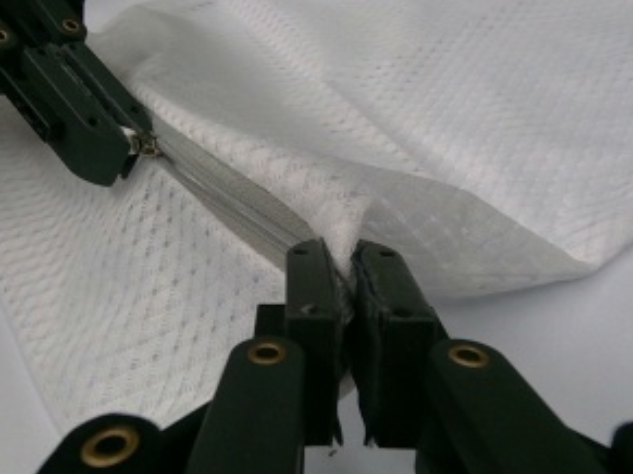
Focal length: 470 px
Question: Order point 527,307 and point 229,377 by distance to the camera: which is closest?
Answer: Point 229,377

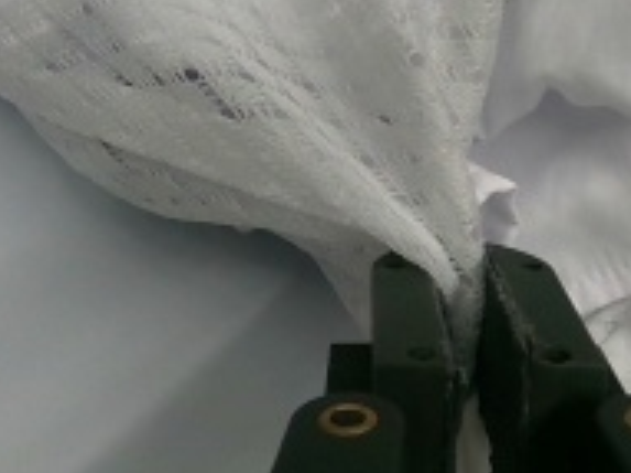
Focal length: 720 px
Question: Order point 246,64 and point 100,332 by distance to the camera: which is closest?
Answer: Point 246,64

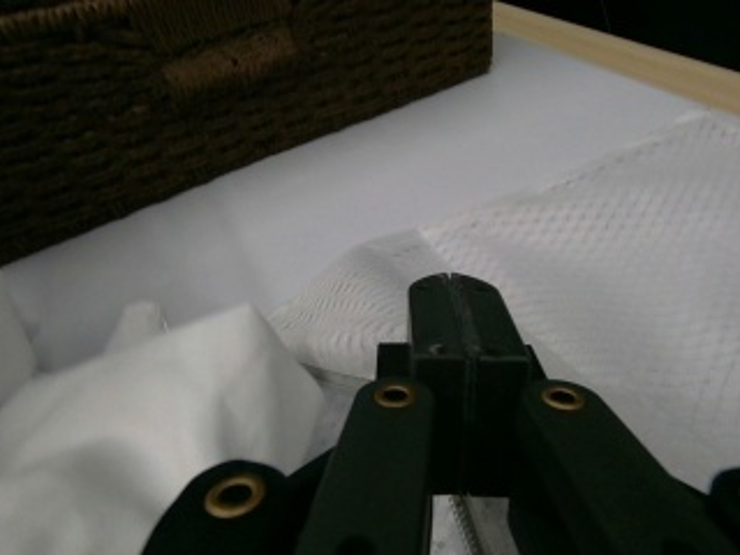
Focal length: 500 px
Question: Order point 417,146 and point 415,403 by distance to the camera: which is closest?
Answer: Point 415,403

